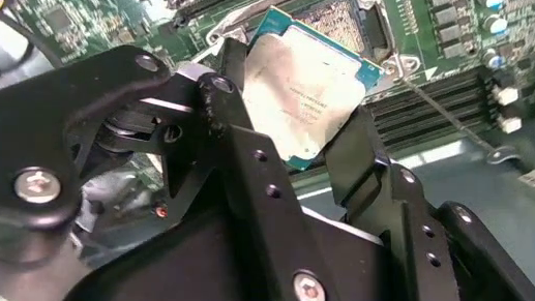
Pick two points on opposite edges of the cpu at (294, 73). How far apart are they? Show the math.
Physical span ≈ 4.7 cm
Opposite edges: (256, 34), (344, 125)
Apparent span = √((344 − 256)² + (125 − 34)²) = 127 px
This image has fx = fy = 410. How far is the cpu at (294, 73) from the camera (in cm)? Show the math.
Depth = focal length × physical span ÷ apparent span = 410 × 4.7 ÷ 127 = 15.2 cm
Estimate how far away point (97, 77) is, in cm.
9.3
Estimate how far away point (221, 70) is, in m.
0.133
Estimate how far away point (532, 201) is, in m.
0.208
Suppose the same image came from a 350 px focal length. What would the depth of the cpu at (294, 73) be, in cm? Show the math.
Depth = focal length × physical span ÷ apparent span = 350 × 4.7 ÷ 127 = 13.0 cm
